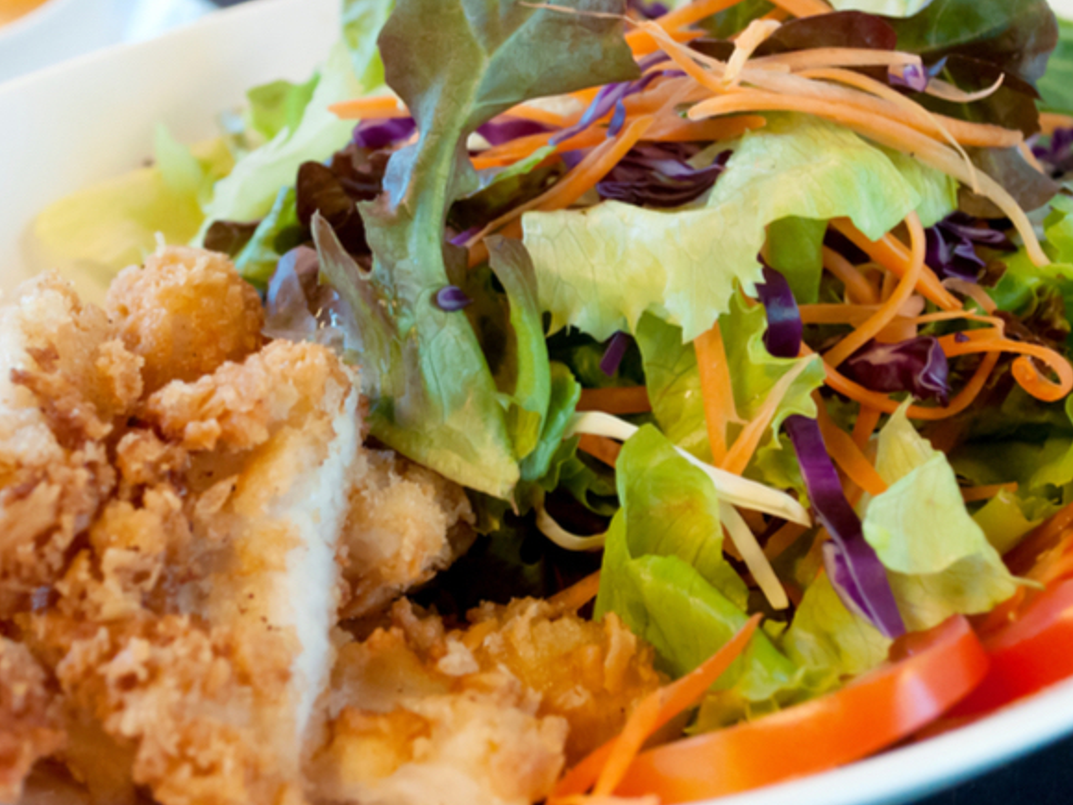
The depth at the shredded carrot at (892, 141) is 0.292 m.
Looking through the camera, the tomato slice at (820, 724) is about 0.233 m away.
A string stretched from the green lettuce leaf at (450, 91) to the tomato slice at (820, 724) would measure 0.120 m.
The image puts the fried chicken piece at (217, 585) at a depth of 0.240 m.
